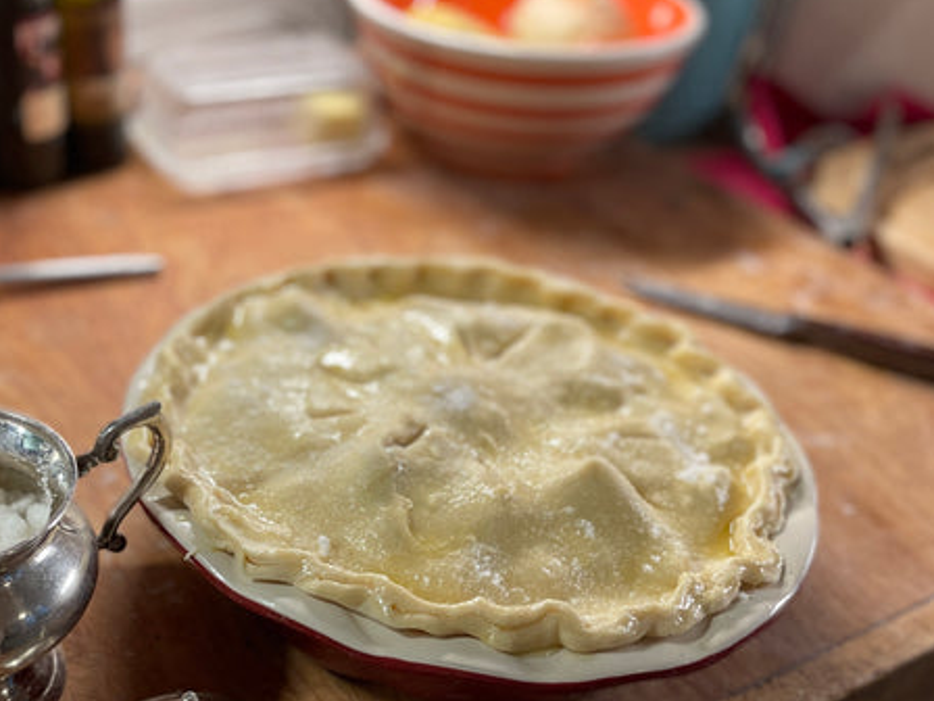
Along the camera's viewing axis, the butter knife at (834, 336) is 724 mm out.
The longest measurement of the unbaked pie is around 257 mm.
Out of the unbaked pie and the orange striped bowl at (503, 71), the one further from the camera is the orange striped bowl.
